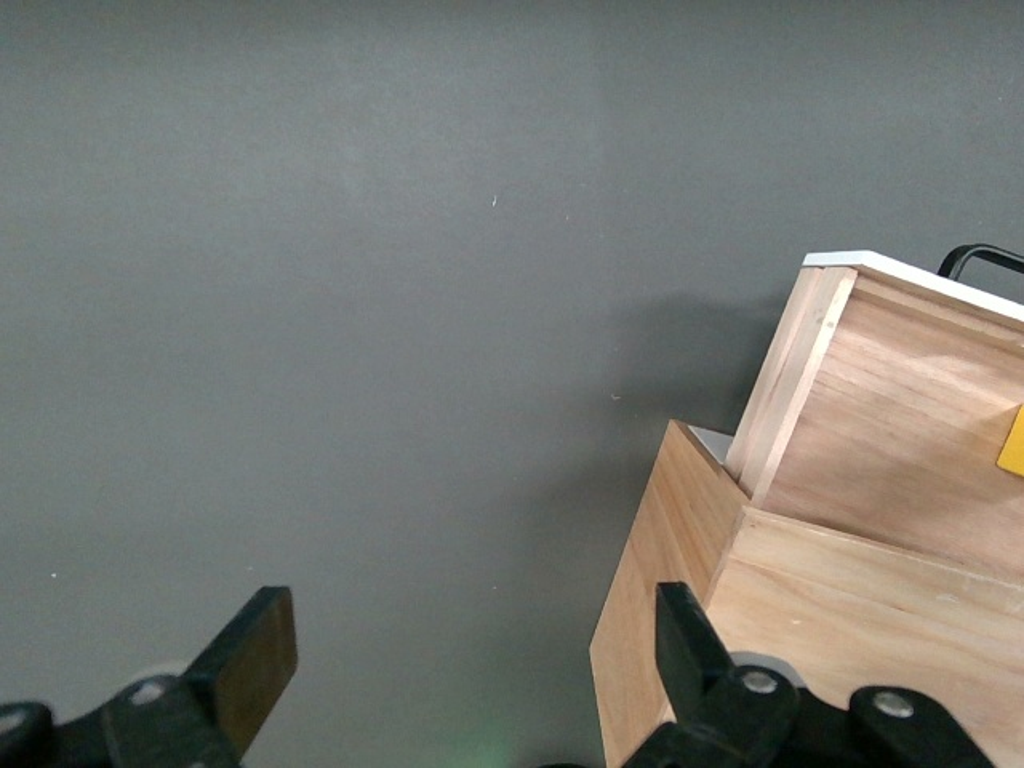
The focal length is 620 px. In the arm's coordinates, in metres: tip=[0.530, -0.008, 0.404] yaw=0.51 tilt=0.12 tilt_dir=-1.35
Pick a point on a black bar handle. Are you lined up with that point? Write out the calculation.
Black bar handle: pixel (954, 263)
Going straight down, the gripper lands at: (521, 366)
Offset right in the image ≈ 0.286 m
Offset up in the image ≈ 0.090 m
Image right, in the arm's axes = (cos(yaw), sin(yaw)) = (cos(0.51), sin(0.51)) = (0.873, 0.488)
Image up, in the arm's axes = (-sin(yaw), cos(yaw)) = (-0.488, 0.873)
Move = offset right × image right + offset up × image up = 0.286 × (0.873, 0.488) + 0.090 × (-0.488, 0.873) = (0.206, 0.218) m
New position = tip + move = (0.530, -0.008) + (0.206, 0.218) = (0.736, 0.210) m
Length of the move = √(0.206² + 0.218²) = 0.300 m
Lined up (within 0.02 m)? 0.300 ≥ 0.02, so no
